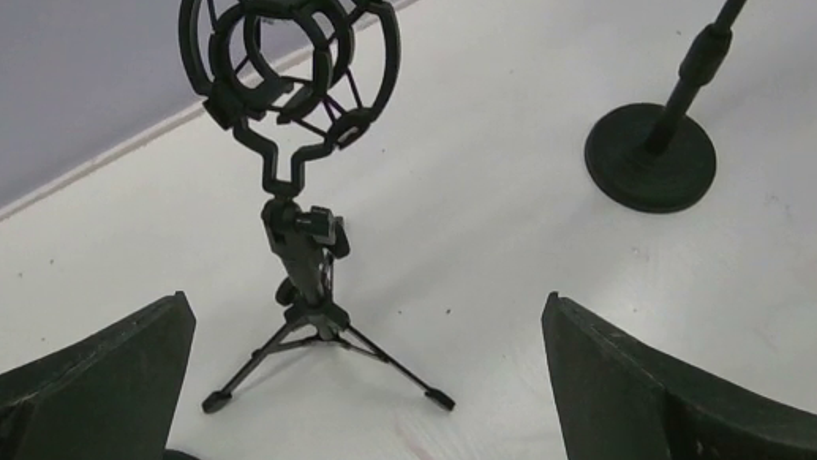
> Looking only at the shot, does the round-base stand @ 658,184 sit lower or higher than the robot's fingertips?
The round-base stand @ 658,184 is higher in the shot.
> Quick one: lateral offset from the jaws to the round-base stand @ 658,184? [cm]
23.0 cm right to line up with the round-base stand @ 658,184.
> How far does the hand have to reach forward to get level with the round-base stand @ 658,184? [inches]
11.2 in more.
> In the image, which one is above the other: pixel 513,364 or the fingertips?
In the image, the fingertips are above pixel 513,364.
